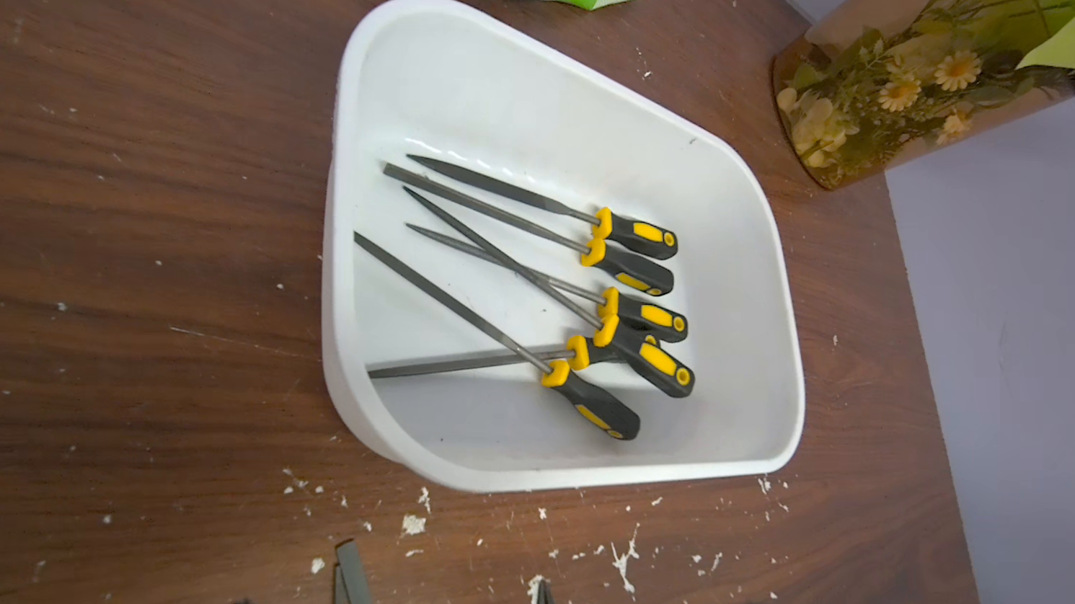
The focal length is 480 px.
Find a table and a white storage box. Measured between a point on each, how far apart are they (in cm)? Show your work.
Table: pixel (22, 246), depth ≈ 15.0 cm
White storage box: pixel (339, 228), depth ≈ 13.5 cm
Gap across the image ≈ 10.3 cm
Depth gap = 15.0 - 13.5 = 1.5 cm
Total distance = sqrt(gap across the image^2 + depth gap^2) = sqrt(10.3^2 + 1.5^2) = 10.4 cm
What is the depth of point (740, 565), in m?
0.306
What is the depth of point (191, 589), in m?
0.155
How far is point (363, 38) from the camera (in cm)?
15.1
